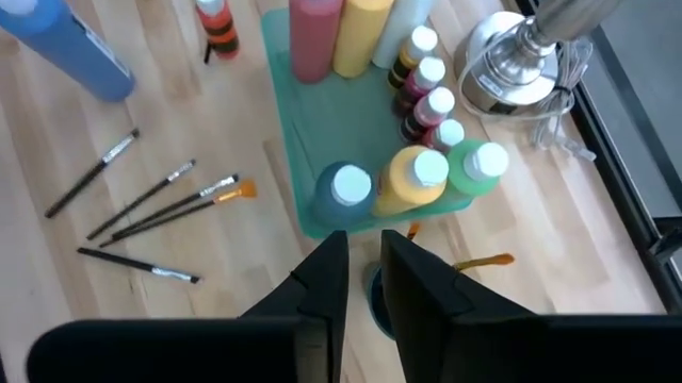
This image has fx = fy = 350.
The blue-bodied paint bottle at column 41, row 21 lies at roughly 26.9 centimeters from the camera.
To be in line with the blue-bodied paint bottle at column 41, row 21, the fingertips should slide 24.6 centimeters left.
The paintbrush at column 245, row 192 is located 31.5 centimeters from the end effector's fingertips.
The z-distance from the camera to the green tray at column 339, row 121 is 42.9 centimeters.
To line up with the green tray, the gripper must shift left.
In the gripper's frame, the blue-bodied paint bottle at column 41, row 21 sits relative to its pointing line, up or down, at 8.4 centimeters up.
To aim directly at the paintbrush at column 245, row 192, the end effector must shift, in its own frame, down.
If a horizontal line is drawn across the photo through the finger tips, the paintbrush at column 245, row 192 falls above it.
